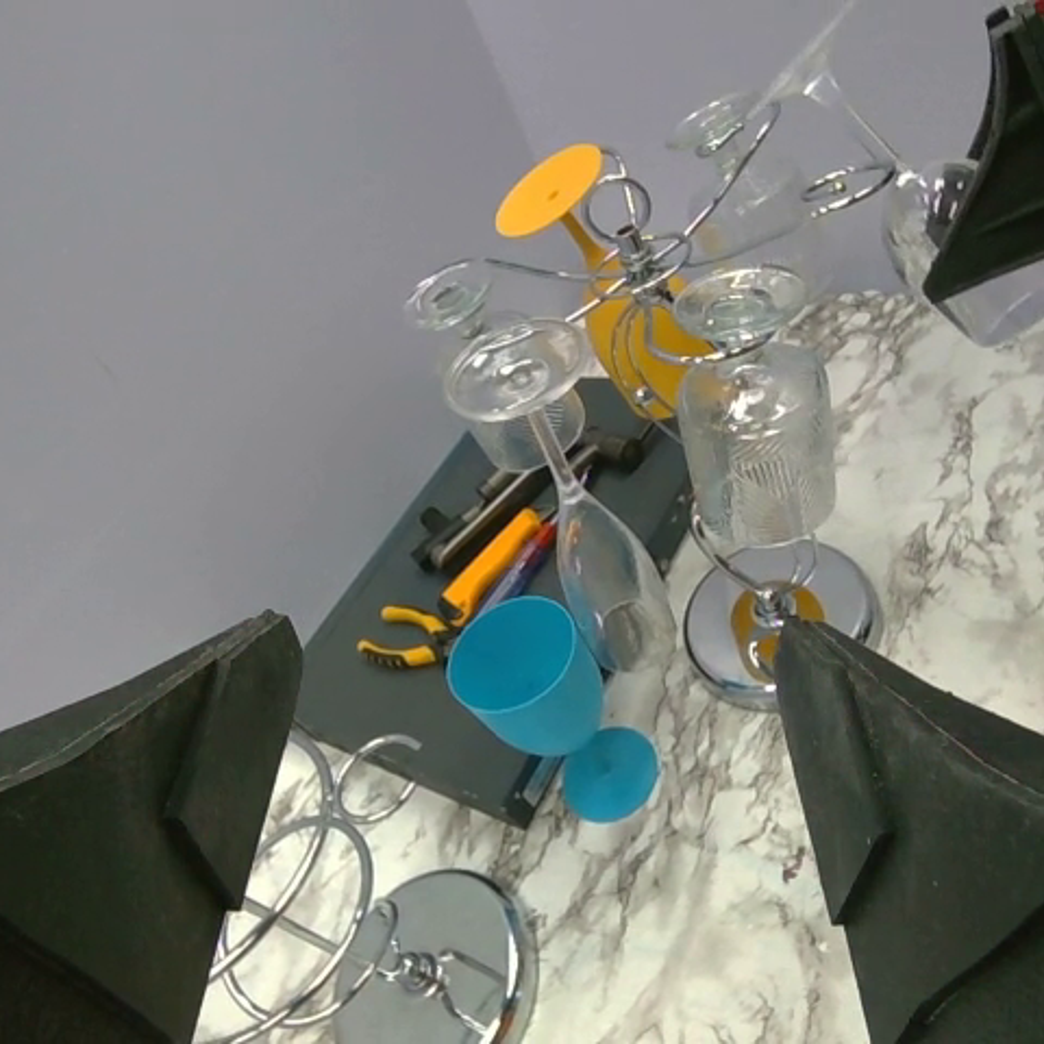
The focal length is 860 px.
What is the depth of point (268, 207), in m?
0.744
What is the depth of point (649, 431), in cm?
78.4
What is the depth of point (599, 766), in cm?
62.7
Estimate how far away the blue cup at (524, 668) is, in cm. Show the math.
True size ≈ 10.5 cm
Edges: (475, 618), (593, 737)
Size in pixels = √((593 - 475)² + (737 - 618)²) = 168 px
Distance = focal length × true size / size in pixels = 860 × 10.5 / 168 = 53.8 cm
